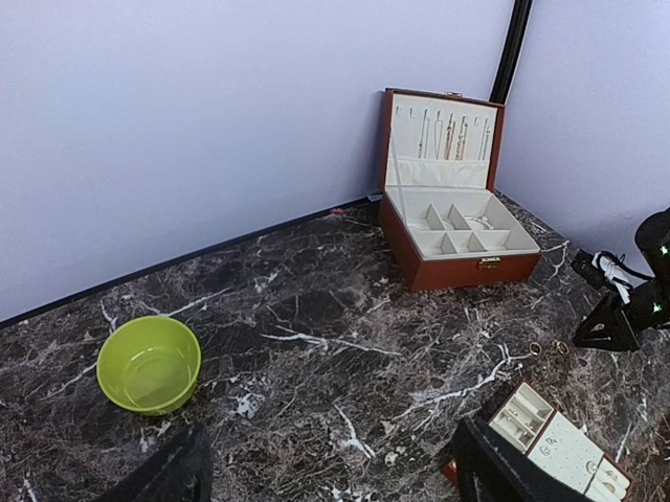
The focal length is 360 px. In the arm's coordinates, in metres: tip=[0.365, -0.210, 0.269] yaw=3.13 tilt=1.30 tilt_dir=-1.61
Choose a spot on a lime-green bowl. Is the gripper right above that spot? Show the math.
Lime-green bowl: at (150, 358)
Going straight down, the gripper lands: below the image
Offset right in the image ≈ -0.179 m
Offset up in the image ≈ 0.164 m
Image right, in the arm's axes = (cos(yaw), sin(yaw)) = (cos(3.13), sin(3.13)) = (-1.000, 0.012)
Image up, in the arm's axes = (-sin(yaw), cos(yaw)) = (-0.012, -1.000)
Move = offset right * image right + offset up * image up = -0.179 * (-1.000, 0.012) + 0.164 * (-0.012, -1.000) = (0.177, -0.166) m
Target = tip + move = (0.365, -0.210) + (0.177, -0.166) = (0.542, -0.376) m
Length of the move = sqrt(0.177^2 + (-0.166)^2) = 0.243 m
Lined up (within 0.02 m)? 0.243 >= 0.02, so no
